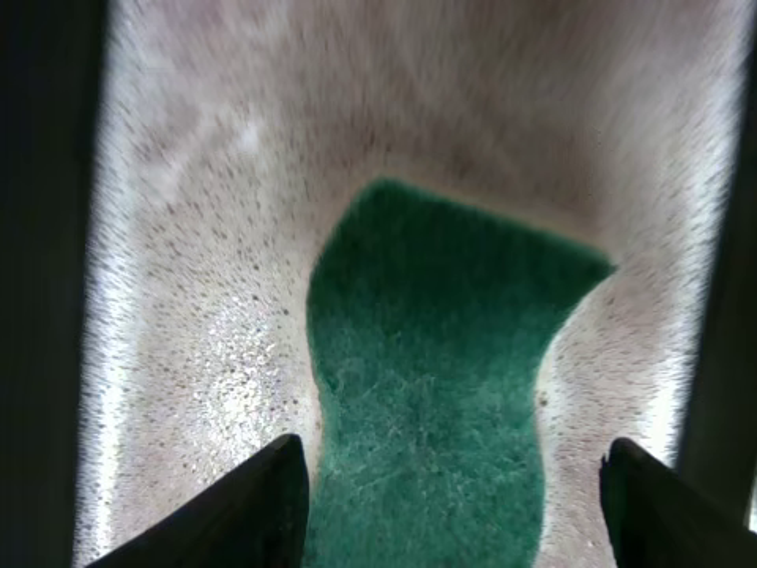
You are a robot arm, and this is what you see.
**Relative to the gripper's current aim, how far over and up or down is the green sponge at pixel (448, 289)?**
left: 1 mm, up: 14 mm

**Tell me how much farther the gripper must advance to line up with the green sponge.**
45 mm

